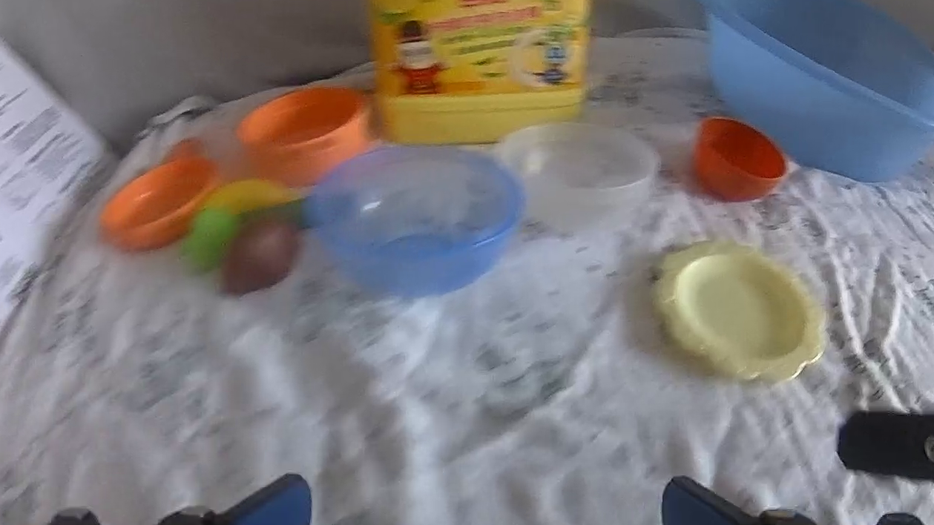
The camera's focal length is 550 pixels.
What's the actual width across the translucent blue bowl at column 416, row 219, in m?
I'd say 0.102 m.
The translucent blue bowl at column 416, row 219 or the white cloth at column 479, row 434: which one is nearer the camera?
It looks like the white cloth is nearer.
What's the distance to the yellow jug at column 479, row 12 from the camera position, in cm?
Close to 30.8 cm.
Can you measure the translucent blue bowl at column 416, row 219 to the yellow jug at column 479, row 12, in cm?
About 14.8 cm, straight-line.
